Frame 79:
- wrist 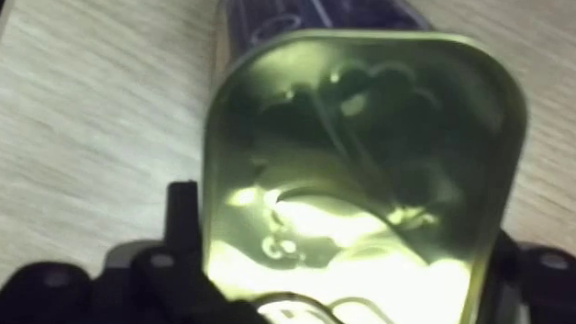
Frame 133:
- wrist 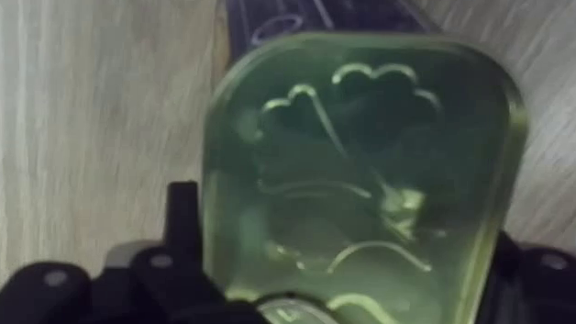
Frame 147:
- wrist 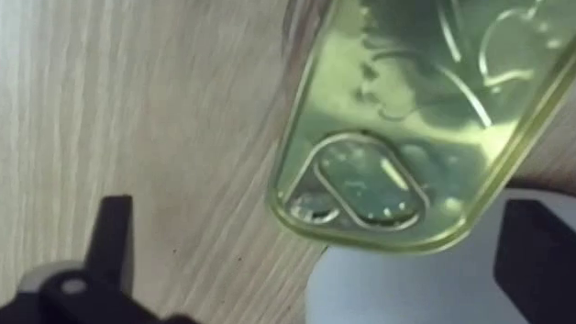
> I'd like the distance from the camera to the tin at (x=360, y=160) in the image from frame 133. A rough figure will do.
131 millimeters
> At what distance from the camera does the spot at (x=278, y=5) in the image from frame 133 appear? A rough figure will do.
143 millimeters
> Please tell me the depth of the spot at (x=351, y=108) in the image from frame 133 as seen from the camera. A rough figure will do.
127 millimeters
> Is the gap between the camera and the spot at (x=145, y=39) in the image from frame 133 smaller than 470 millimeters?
yes
